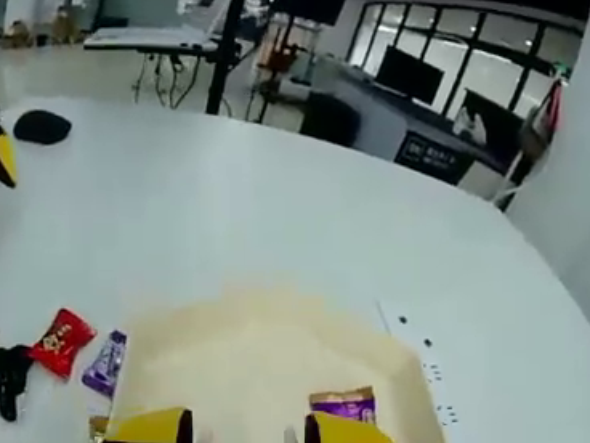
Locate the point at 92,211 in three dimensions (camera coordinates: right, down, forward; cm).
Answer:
(-19.3, -1.4, 28.6)

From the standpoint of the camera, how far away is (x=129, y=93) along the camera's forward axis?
9.347ft

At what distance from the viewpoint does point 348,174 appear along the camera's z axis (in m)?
0.585

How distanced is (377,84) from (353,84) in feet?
0.685

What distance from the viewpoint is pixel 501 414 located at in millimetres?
241

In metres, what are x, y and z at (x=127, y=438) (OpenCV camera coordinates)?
(-0.042, 0.056, 0.067)

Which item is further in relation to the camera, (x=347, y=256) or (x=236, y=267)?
(x=347, y=256)

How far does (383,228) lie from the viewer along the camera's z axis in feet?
1.486

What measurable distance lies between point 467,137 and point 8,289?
7.987 feet

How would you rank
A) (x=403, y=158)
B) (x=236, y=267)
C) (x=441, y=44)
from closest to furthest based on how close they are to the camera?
1. (x=236, y=267)
2. (x=403, y=158)
3. (x=441, y=44)

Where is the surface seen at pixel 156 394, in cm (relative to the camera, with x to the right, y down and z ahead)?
(-7.7, 9.8, 16.4)

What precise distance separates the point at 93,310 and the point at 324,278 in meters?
0.206

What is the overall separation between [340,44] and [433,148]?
4706 mm

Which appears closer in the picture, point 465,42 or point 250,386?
point 250,386

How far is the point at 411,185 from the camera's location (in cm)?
67.1

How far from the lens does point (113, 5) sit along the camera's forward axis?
4039mm

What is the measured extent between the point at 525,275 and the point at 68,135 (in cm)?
80.7

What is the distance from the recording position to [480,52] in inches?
136.22

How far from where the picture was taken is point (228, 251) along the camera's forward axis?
304 mm

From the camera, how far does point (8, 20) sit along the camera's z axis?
3.367 m

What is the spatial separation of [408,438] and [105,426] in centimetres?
19.1

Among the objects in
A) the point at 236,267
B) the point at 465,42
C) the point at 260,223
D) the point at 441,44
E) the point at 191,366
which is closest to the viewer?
the point at 191,366

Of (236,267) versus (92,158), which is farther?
(92,158)
